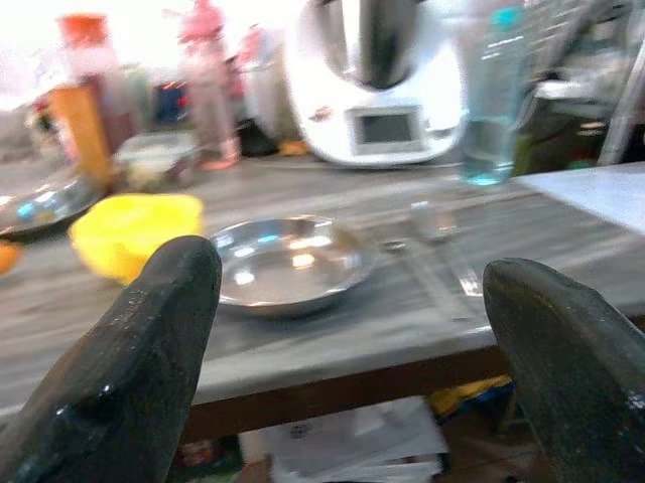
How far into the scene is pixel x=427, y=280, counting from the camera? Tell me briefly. Pixel x=427, y=280 sits 35.7 centimeters from the camera.
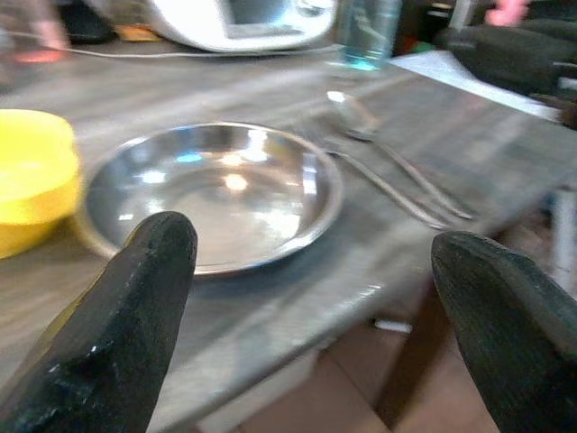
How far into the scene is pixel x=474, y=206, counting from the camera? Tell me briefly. Pixel x=474, y=206 sits 27.7 centimeters from the camera.
